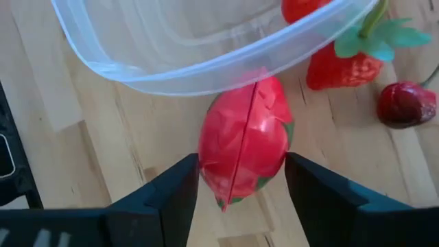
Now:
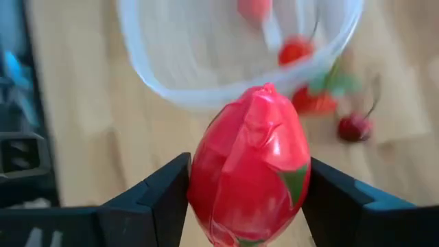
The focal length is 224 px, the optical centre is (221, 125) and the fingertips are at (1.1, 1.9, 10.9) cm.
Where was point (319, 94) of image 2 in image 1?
[351, 56]
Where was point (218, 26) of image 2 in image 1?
out of view
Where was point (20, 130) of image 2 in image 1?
out of view
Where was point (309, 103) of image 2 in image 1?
[336, 72]
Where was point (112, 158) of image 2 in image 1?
[88, 155]
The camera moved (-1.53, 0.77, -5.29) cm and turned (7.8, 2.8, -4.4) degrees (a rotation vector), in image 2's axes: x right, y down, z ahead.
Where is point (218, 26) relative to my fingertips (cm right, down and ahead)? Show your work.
Same point in image 1: out of view, so can't triangulate
Depth ~ 21.9 cm
Right of the camera = (x - centre x) * depth / focal length = (218 - 221) * 21.9 / 224 = -0.3 cm
Down from the camera = (y - centre y) * depth / focal length = (26 - 125) * 21.9 / 224 = -9.7 cm
Offset = (right, down, depth) - fingertips = (-0.3, -9.7, 21.9) - (1.1, 1.9, 10.9) = (-1.4, -11.6, 11.0) cm
Would the fingertips close on that exact spot? no
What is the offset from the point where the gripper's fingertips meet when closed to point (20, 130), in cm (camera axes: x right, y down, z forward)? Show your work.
Same point in image 1: out of view, so can't triangulate
Depth ~ 24.3 cm
Right of the camera ~ -22.1 cm
Down from the camera ~ 0.6 cm
Offset = (right, down, depth) - fingertips = (-22.1, 0.6, 24.3) - (1.1, 1.9, 10.9) = (-23.2, -1.3, 13.4) cm
Would the fingertips close on that exact spot? no
